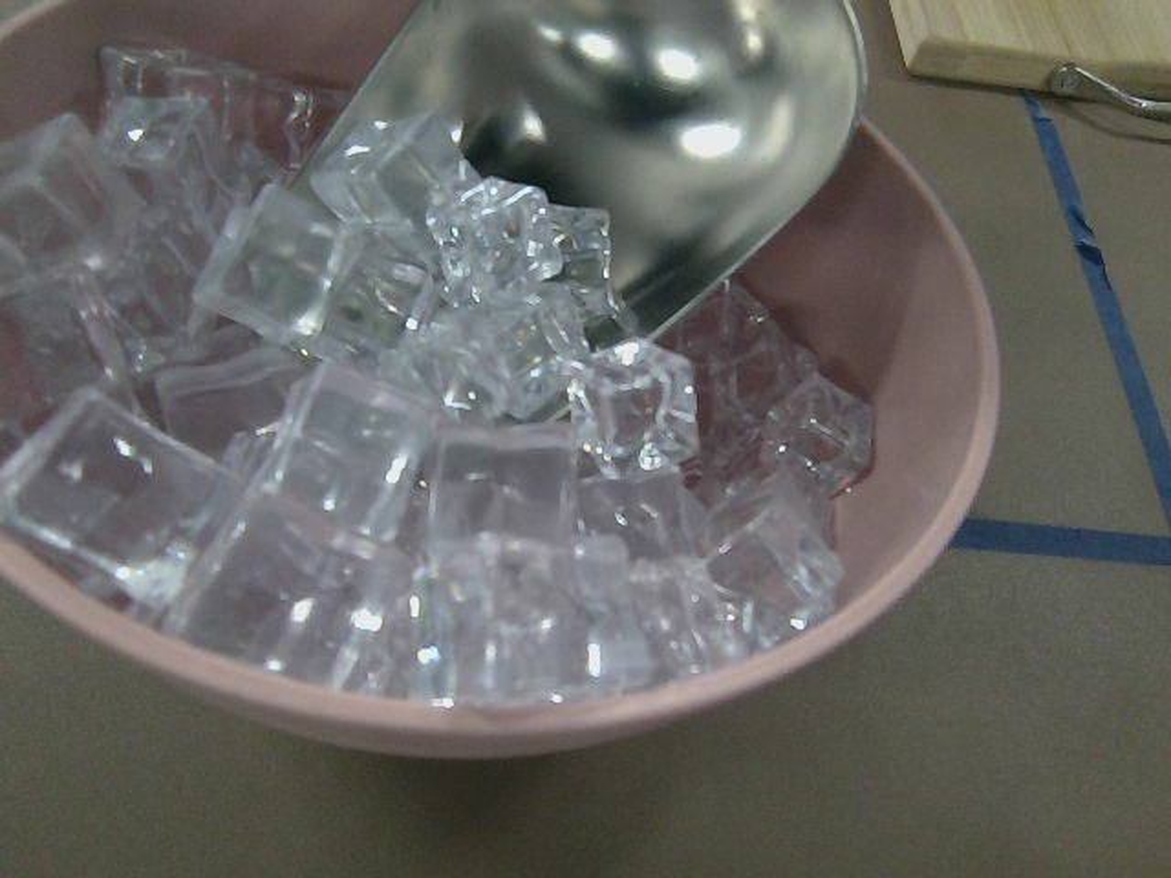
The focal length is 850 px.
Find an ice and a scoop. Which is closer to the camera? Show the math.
Ice: at (107, 498), depth ≈ 14.7 cm
Scoop: at (688, 117), depth ≈ 19.8 cm
Depths: 14.7 < 19.8
Answer: ice
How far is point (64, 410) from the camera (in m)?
0.153
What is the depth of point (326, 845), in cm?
19.2
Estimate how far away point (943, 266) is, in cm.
18.3
